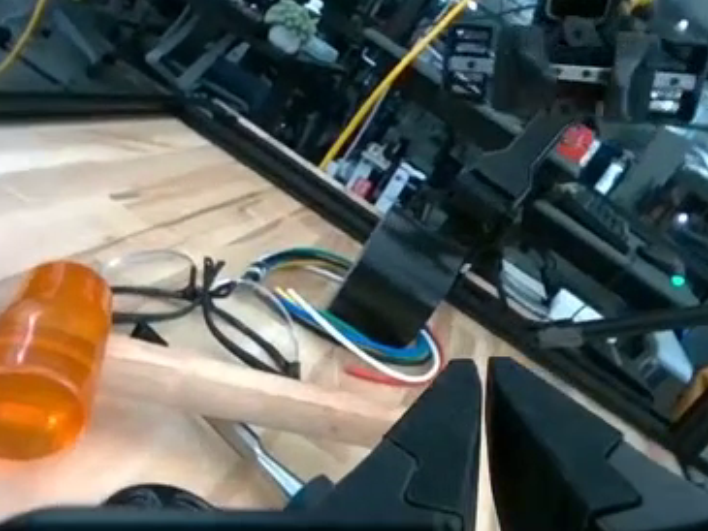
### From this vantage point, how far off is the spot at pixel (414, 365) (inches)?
Roughly 21.3 in.

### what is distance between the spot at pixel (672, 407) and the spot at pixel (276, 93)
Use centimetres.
Roughly 184.5 cm.

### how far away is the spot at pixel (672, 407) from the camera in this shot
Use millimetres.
Roughly 772 mm.

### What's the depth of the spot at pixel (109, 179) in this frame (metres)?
Roughly 0.537 m.

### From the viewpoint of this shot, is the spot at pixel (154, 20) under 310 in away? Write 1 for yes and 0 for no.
1

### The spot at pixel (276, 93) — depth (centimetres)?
Roughly 228.9 cm.

